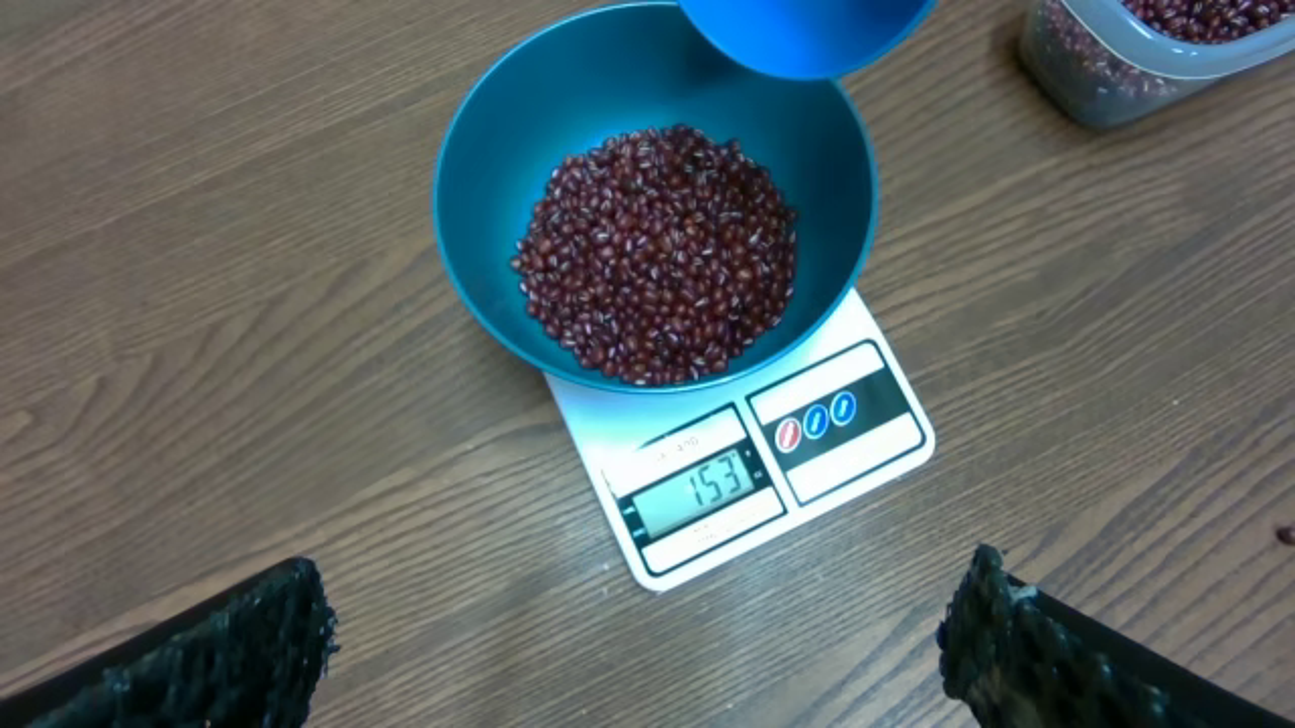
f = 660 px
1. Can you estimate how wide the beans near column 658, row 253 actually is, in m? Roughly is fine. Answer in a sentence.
The true width of the beans near column 658, row 253 is 0.12 meters.
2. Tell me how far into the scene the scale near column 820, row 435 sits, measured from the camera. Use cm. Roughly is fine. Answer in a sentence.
The z-distance from the camera to the scale near column 820, row 435 is 30 centimeters.
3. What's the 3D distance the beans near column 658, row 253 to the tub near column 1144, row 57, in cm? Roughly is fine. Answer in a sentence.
In the real scene, the beans near column 658, row 253 and the tub near column 1144, row 57 are separated by 24 centimeters, point to point.
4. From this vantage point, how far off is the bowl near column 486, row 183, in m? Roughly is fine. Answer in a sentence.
The bowl near column 486, row 183 is at a depth of 0.28 meters.
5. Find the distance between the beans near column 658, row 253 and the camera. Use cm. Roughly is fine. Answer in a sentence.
The beans near column 658, row 253 appears at a camera distance of 29 centimeters.
